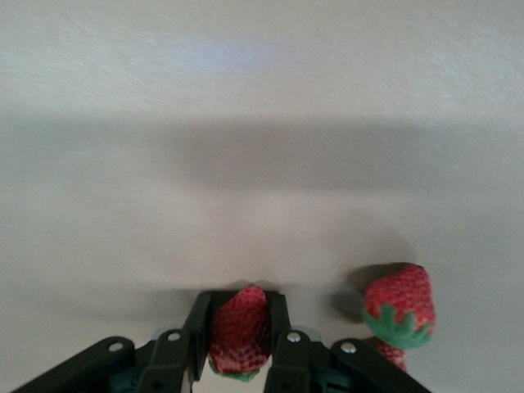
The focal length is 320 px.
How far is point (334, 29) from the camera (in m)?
0.129
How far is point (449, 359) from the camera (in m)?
0.174
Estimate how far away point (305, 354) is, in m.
0.107
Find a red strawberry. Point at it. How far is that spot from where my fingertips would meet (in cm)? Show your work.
Where the fingertips would meet: at (243, 313), depth ≈ 16.4 cm
Red strawberry: at (239, 332), depth ≈ 14.0 cm
Ahead = object depth − fingertip depth = 14.0 − 16.4 = -2.4 cm
Right of the fingertips ≈ 0.0 cm
Down from the fingertips ≈ 0.0 cm
Total distance = √(ahead² + right² + down²) = √((-2.4)² + 0.0² + 0.0²) = 2.4 cm
